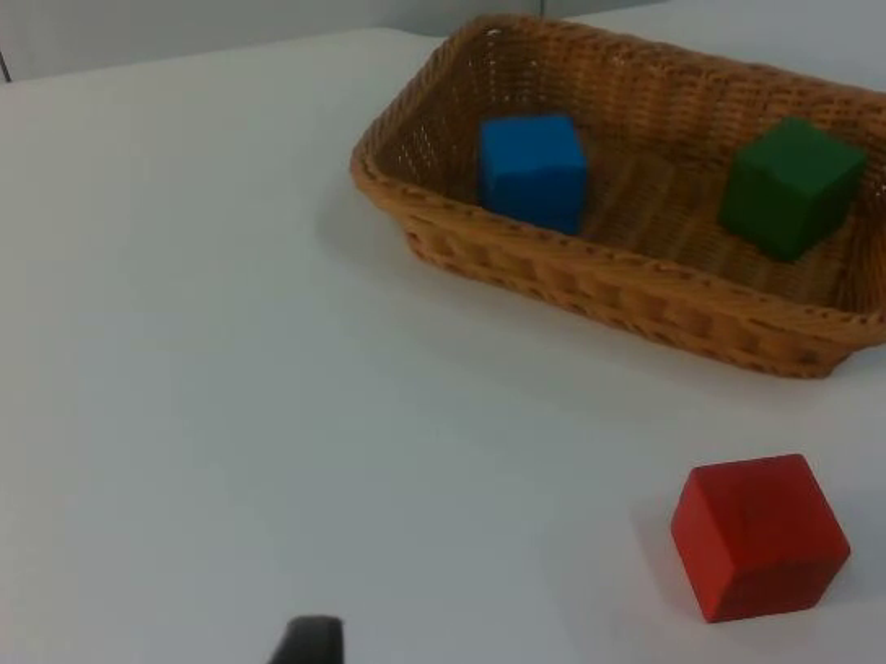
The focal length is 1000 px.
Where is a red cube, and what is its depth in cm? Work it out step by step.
Pixel: (756, 537)
Edges: (676, 549), (839, 525)
Size in pixels = sqrt((839 - 676)**2 + (549 - 525)**2) = 165 px
Real size ~ 6.7 cm
Distance from the camera = focal length * real size / size in pixels = 1000 * 6.7 / 165 = 40.6 cm
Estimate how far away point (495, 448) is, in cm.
49.2
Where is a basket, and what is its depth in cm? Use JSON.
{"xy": [609, 293], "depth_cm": 51.3}
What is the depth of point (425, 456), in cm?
49.0
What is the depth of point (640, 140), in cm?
61.9
